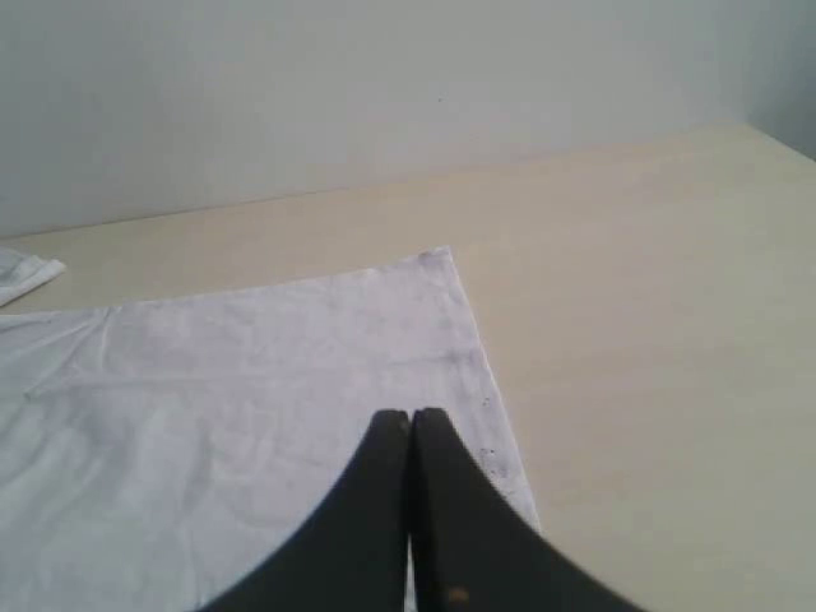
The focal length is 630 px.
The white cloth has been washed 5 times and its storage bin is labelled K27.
Right or left: which way to slide the gripper toward the hem near [467, 319]?
=> right
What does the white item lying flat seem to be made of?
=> Soft fabric
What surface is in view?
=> It is a flat, light tan tabletop against a pale wall.
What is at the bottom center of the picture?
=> It is a pair of dark gripper fingers.
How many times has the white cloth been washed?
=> The white cloth has been washed 5 times.
